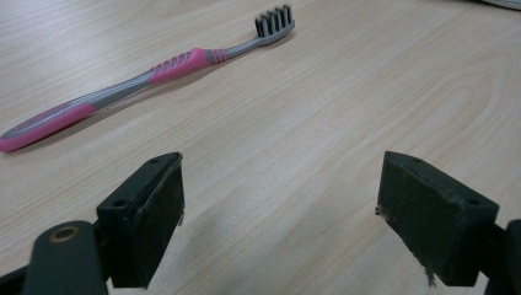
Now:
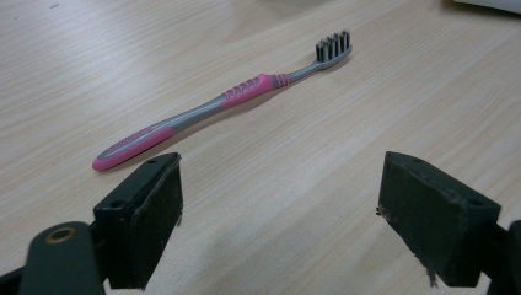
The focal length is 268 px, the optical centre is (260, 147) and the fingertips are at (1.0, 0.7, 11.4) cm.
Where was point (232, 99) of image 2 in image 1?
[160, 74]
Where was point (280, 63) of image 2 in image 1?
[220, 39]
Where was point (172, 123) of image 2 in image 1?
[92, 99]
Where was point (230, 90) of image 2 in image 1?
[159, 65]
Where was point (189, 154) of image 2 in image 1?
[112, 132]
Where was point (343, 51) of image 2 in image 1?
[284, 26]
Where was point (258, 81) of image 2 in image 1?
[190, 56]
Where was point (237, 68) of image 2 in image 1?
[174, 44]
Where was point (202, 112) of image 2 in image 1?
[127, 87]
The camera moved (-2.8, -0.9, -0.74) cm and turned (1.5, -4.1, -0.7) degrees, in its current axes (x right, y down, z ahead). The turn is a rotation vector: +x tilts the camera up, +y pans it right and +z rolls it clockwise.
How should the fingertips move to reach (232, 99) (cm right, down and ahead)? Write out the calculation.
Match in image 1: (160, 74)
Lens distortion: small
Corrected for the turn = (160, 74) rotated by (-1.5, 4.1, 0.7) degrees = (183, 82)
Shift in x = 183 - 232 = -49 px
Pixels from centre = 183 - 260 = -77 px
Depth = (focal length * move right - pixels from centre * move ahead) / shift = (268 * (-2.8) - (-77) * (-0.74)) / (-49) = (-750.4 - 56.98) / (-49) = -807.38 / (-49) = 16.5 cm
Right of the camera = (x - centre x) * depth / focal length = (232 - 260) * 16.5 / 268 = -1.7 cm
Down from the camera = (y - centre y) * depth / focal length = (99 - 147) * 16.5 / 268 = -3.0 cm
From the fingertips = (right, down, depth) - fingertips = (-1.7, -3.0, 16.5) - (1.0, 0.7, 11.4) = (-2.7, -3.7, 5.1) cm
Between the fingers? no
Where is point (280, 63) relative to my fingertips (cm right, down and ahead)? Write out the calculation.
Match in image 1: (220, 39)
Lens distortion: small
Corrected for the turn = (220, 39) rotated by (-1.5, 4.1, 0.7) degrees = (241, 48)
Shift in x = 241 - 280 = -39 px
Pixels from centre = 241 - 260 = -19 px
Depth = (focal length * move right - pixels from centre * move ahead) / shift = (268 * (-2.8) - (-19) * (-0.74)) / (-39) = (-750.4 - 14.06) / (-39) = -764.46 / (-39) = 19.6 cm
Right of the camera = (x - centre x) * depth / focal length = (280 - 260) * 19.6 / 268 = 1.5 cm
Down from the camera = (y - centre y) * depth / focal length = (63 - 147) * 19.6 / 268 = -6.1 cm
From the fingertips = (right, down, depth) - fingertips = (1.5, -6.1, 19.6) - (1.0, 0.7, 11.4) = (0.5, -6.8, 8.2) cm
Between the fingers? no
